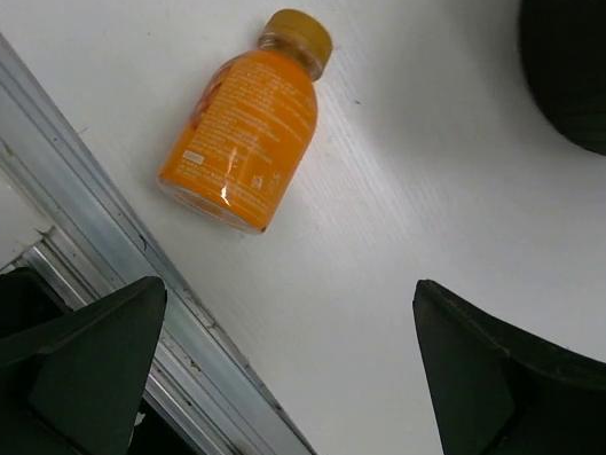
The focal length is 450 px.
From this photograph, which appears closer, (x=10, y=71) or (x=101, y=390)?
(x=101, y=390)

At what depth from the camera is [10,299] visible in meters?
0.270

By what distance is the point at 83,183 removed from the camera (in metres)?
0.275

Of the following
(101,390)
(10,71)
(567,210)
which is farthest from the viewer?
(567,210)

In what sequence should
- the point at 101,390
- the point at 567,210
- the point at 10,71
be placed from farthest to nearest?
the point at 567,210 > the point at 10,71 > the point at 101,390

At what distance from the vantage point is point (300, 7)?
0.891 feet

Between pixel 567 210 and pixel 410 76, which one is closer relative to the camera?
pixel 410 76

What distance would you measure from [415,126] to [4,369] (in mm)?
268

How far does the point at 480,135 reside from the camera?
30.2 centimetres

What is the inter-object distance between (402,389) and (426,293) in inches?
8.64

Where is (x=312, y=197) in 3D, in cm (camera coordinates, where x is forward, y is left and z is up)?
(29.3, -0.6, 1.9)

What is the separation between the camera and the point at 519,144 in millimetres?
307

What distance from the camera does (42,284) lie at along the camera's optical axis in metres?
0.275

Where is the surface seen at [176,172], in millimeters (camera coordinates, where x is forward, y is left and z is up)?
(214, 60, 26)

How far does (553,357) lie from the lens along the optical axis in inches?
3.22

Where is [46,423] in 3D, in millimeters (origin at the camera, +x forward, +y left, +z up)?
(82, 48, -36)

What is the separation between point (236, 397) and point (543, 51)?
11.61 inches

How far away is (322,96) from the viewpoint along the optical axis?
11.13 inches

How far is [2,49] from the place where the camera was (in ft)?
0.847

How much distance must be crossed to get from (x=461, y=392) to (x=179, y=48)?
243 millimetres

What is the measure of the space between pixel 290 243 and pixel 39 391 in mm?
220

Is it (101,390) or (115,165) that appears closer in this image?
(101,390)

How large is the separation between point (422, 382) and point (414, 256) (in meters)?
0.097
